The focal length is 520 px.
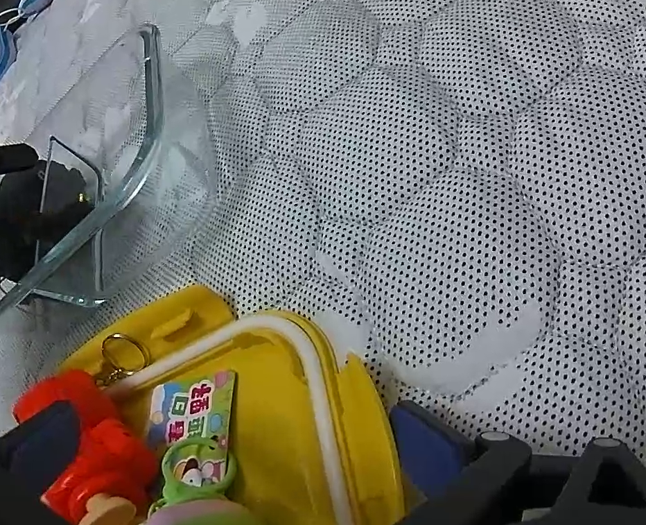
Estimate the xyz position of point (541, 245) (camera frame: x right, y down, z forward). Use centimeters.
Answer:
(7.3, -0.6, 16.1)

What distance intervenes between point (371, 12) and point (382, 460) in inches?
8.19

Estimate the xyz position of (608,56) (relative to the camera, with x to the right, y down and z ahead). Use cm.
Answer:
(11.3, -7.9, 16.6)

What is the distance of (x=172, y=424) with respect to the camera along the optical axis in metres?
0.204

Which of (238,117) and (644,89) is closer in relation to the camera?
(644,89)

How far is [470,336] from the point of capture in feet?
0.529

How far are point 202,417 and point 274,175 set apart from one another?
4.37 inches

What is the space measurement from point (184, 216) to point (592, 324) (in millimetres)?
198

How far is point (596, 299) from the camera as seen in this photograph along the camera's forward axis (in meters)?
0.143

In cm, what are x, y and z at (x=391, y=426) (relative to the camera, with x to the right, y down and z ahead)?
(2.1, 4.7, 14.5)

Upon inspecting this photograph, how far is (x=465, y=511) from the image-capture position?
0.228 ft

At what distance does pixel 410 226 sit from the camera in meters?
0.188

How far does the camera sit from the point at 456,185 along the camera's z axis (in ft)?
0.605

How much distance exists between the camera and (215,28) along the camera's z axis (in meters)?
0.313

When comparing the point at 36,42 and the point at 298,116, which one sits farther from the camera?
the point at 36,42

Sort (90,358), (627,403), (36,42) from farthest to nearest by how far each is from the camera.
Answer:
(36,42) > (90,358) > (627,403)

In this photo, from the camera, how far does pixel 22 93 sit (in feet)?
1.631

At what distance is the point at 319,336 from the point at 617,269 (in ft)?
0.355

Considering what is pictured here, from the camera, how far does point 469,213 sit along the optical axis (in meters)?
0.176

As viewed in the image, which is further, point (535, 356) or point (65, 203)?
point (65, 203)

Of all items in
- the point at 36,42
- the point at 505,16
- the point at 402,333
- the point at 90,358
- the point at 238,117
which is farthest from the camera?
the point at 36,42

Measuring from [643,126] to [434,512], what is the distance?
15.1 centimetres

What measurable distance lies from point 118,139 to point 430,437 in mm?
299
